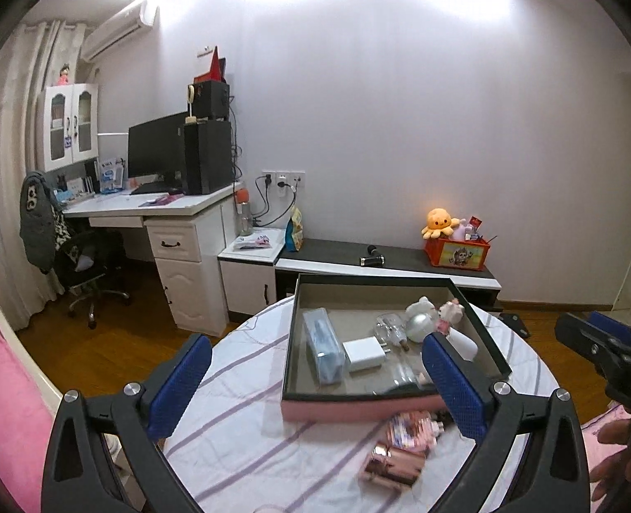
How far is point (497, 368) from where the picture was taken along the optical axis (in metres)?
0.25

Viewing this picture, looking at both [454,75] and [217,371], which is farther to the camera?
[454,75]

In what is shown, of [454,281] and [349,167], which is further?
[349,167]

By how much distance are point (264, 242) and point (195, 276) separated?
1.264 ft

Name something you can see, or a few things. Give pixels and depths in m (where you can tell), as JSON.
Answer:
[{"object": "clear case", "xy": [323, 350]}, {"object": "office chair", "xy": [85, 262]}, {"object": "white charger", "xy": [364, 355], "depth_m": 0.305}, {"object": "low cabinet", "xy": [387, 270]}, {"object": "rose-gold cylinder", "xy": [393, 466], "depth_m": 0.160}, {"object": "monitor", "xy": [154, 146], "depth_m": 1.204}]

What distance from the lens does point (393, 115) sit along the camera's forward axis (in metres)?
1.14

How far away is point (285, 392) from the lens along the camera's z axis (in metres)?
0.22

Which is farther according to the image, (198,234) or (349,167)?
(349,167)

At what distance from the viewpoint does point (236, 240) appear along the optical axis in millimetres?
1335

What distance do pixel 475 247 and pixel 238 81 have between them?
1.59 metres

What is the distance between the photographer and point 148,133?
1.17 metres

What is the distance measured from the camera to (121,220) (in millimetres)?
1007

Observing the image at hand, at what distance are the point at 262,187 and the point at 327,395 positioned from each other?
4.361ft

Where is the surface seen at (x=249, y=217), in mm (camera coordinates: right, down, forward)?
(-373, -225, 1403)

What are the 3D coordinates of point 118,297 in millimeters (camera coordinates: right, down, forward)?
(-1464, 295, 1457)

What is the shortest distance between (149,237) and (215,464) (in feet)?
3.70

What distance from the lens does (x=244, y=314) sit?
1350 mm

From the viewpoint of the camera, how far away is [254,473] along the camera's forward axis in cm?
17.5
